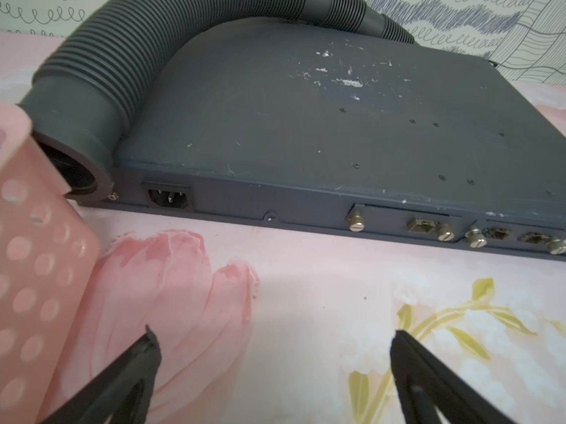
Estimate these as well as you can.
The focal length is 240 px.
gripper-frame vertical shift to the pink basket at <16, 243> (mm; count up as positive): 38
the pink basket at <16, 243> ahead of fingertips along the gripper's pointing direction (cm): 1.1
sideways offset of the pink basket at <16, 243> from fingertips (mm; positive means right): -95
